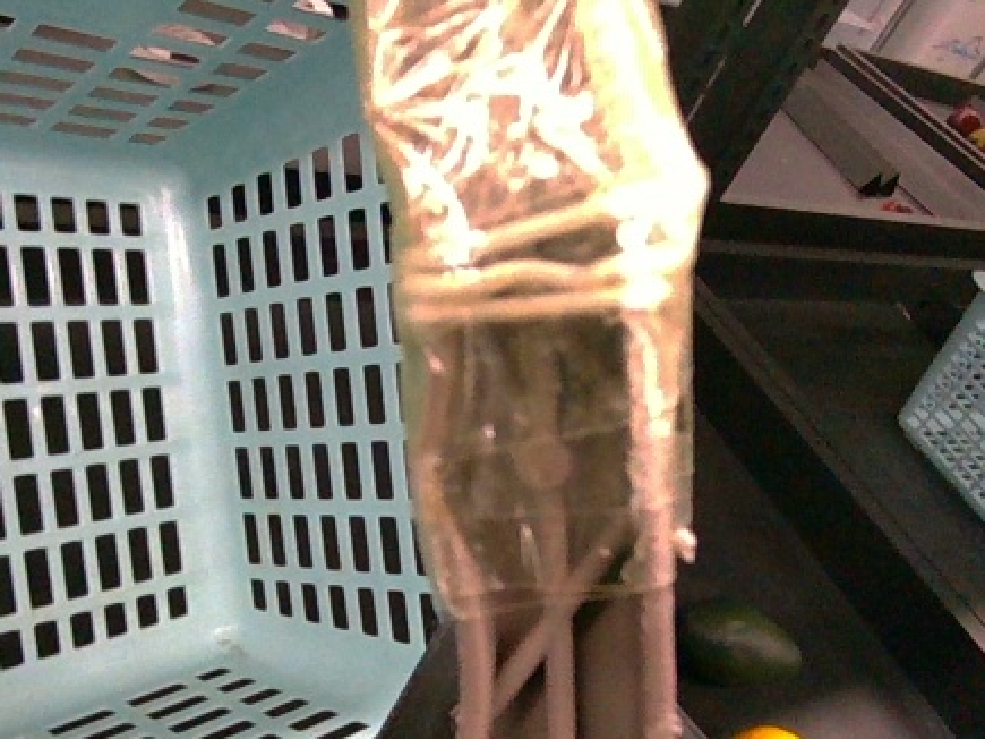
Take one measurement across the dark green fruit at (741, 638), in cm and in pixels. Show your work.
Real size ~ 5.9 cm
Endpoints: (741, 604), (741, 683)
Size in the image = 683 - 604 = 79 px
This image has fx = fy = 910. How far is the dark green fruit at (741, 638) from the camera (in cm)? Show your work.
Depth = focal length * real size / size in the image = 910 * 5.9 / 79 = 68.0 cm
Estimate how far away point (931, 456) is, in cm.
112.6
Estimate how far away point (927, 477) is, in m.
1.082
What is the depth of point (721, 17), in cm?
97.2
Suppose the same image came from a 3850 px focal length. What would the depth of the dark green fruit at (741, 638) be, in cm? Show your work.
Depth = focal length * real size / size in the image = 3850 * 5.9 / 79 = 287.5 cm
